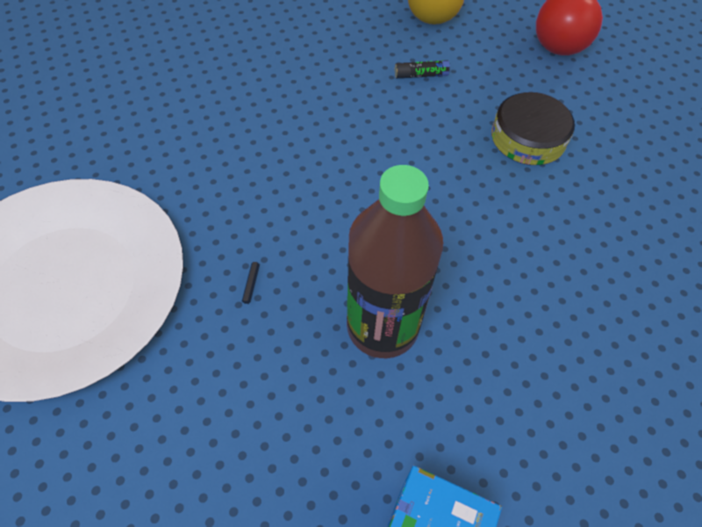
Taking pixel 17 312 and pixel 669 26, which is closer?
pixel 17 312

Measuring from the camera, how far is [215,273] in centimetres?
55.3

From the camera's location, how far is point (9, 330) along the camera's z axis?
0.52m

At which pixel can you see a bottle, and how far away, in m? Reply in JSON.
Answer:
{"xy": [392, 265], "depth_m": 0.383}

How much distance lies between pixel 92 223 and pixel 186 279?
11.9 centimetres

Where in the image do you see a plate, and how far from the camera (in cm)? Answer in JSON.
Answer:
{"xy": [80, 284], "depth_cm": 54.0}

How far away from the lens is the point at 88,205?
0.58 meters

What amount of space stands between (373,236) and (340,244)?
195 mm

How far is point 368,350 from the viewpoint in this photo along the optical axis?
502mm

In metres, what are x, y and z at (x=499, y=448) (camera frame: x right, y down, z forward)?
(0.123, 0.153, 0.471)

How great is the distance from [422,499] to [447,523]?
2.2 cm

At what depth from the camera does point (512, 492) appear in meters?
0.45

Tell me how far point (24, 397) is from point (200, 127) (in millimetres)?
337

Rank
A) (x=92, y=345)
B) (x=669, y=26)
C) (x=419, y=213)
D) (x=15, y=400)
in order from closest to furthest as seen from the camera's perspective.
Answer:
(x=419, y=213) < (x=15, y=400) < (x=92, y=345) < (x=669, y=26)

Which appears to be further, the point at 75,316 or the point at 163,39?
the point at 163,39

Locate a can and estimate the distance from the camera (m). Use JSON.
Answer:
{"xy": [533, 128], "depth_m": 0.612}

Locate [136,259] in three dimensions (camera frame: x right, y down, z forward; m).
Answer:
(-0.208, -0.004, 0.554)

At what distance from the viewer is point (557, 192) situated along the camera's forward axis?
0.61 meters

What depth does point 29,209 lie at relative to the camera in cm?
57.2

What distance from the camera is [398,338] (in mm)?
476
